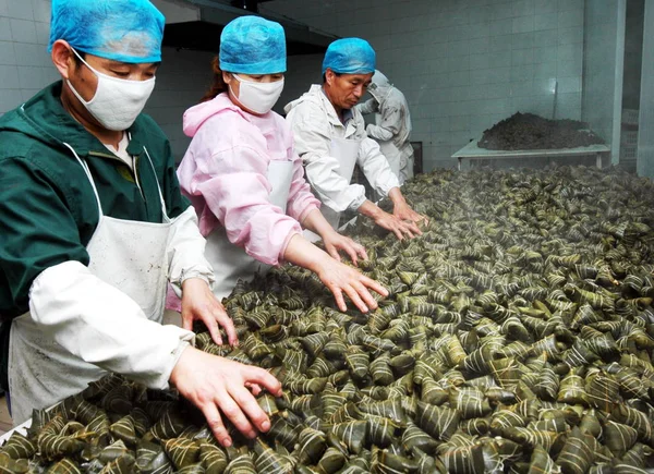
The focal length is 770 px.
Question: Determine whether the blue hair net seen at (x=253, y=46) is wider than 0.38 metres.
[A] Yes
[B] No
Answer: [B] No

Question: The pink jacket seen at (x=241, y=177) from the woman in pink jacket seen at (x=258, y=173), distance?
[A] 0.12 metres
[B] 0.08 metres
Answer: [B] 0.08 metres

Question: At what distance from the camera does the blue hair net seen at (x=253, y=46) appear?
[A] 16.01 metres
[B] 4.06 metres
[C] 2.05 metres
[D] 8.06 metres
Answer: [C] 2.05 metres

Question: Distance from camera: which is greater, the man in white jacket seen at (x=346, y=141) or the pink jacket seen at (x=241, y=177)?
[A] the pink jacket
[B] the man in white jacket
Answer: [B] the man in white jacket

